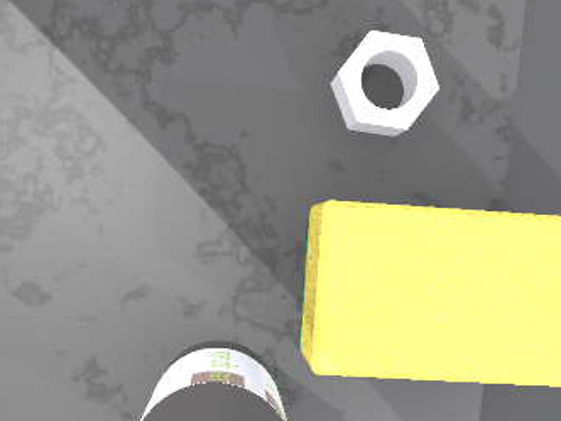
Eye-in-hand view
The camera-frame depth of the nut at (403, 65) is 22.6 cm.
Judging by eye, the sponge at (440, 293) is 19.4 cm from the camera.
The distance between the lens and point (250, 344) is 22.7 cm.
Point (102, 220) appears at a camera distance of 22.4 cm.
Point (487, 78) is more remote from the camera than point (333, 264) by 4.8 cm.
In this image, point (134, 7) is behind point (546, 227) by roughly 3.1 cm.
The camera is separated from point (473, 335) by 19.4 cm.
